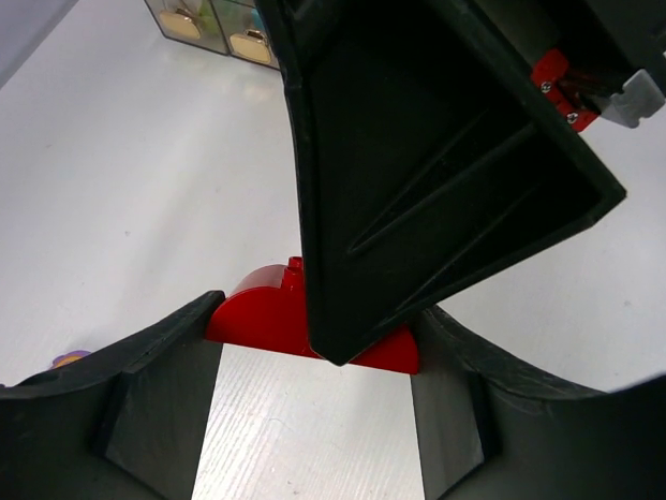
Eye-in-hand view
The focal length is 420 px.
[request] Would you say the bins at pixel (x=208, y=24) sits under 90 cm away from the camera?
[reply] yes
[request] Point (x=88, y=229) and point (x=143, y=371): which is further from the camera?
[reply] point (x=88, y=229)
[request] Tell me how far into the scene point (x=381, y=352) sits, measured from the camera. Give it in cm. Leave out the unit.
[reply] 11.9
[request] Under 10 cm from the camera, point (x=442, y=122)?
[reply] yes
